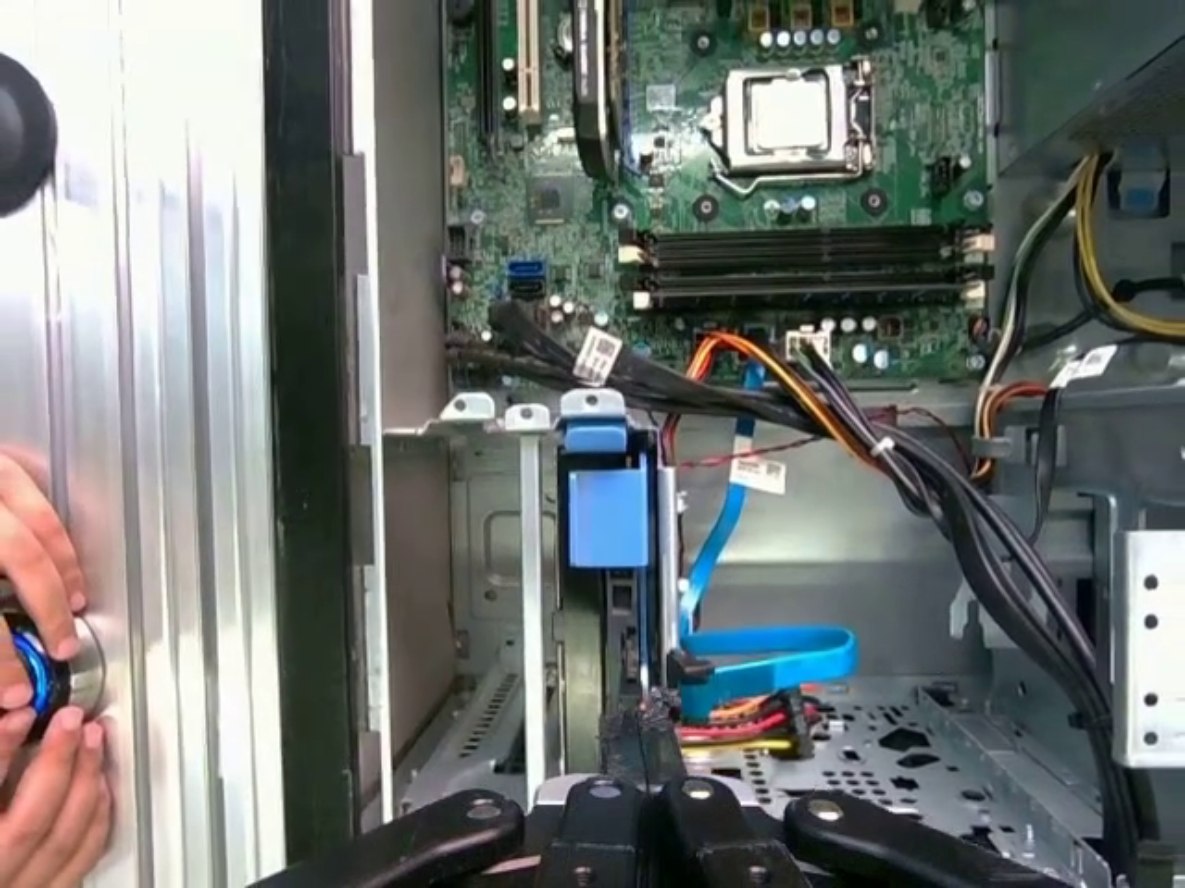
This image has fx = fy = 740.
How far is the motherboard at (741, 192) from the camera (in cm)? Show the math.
Physical span ≈ 24.2 cm
Edge pixels: (449, 192), (987, 192)
Span in pixels = 987 - 449 = 538 px
Depth = focal length · physical span / span in pixels = 740 · 24.2 / 538 = 33.3 cm
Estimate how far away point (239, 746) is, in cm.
37.5
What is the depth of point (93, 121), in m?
0.37
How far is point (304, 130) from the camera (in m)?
0.18
